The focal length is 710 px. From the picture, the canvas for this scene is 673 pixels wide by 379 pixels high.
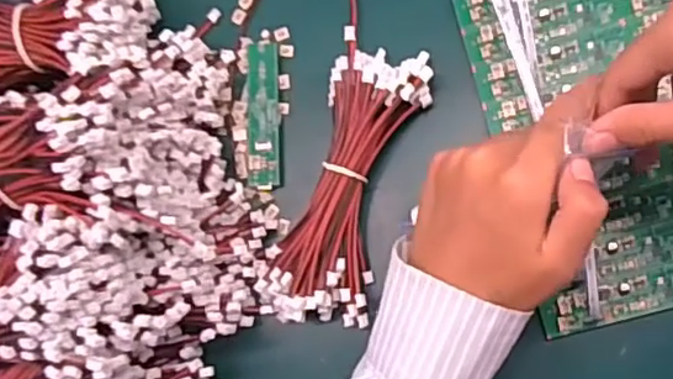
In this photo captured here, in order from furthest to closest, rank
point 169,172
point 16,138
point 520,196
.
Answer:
point 169,172 → point 16,138 → point 520,196

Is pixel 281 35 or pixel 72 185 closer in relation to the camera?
pixel 72 185

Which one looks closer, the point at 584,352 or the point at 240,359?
the point at 584,352

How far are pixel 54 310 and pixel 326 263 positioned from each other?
133 mm

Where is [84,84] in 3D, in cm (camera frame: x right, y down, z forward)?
(-11.9, -4.9, 36.1)

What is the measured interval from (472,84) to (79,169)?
20.9cm

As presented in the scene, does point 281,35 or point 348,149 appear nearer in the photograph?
point 348,149

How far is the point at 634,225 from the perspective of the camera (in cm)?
36.5

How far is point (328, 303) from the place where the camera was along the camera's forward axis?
385 mm

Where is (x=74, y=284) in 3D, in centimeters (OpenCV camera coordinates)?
(-11.8, 4.5, 33.7)

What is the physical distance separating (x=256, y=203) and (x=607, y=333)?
0.213 metres

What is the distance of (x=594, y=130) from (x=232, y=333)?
0.230m

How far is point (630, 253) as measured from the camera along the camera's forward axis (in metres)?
0.363

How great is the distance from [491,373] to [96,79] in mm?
233

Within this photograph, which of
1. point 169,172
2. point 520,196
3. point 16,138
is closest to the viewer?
point 520,196

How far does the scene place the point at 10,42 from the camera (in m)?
0.442

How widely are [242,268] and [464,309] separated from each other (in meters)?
0.154

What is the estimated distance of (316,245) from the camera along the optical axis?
38.7 cm

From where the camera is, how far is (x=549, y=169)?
281 millimetres

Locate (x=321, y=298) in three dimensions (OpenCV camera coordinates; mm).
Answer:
(-7, 59, 383)

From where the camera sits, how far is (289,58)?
43.5 centimetres

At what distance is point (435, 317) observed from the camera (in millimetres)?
307

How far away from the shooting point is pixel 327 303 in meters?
0.384
